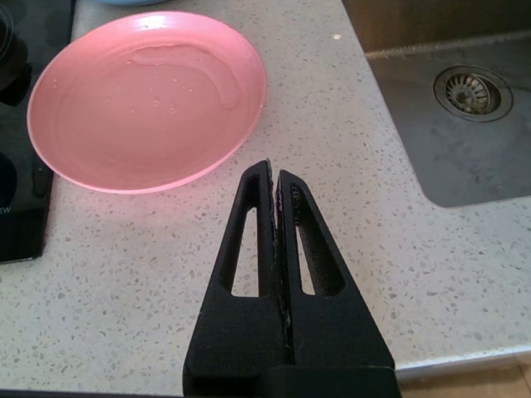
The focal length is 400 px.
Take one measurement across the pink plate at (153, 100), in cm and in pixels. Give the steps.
Actual size ≈ 19.8 cm
Opposite edges: (31, 137), (264, 68)
Size in the image = sqrt((264 - 31)^2 + (137 - 68)^2) = 243 px
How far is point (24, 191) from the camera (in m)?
0.33
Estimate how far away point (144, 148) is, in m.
0.34
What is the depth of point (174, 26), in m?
0.40
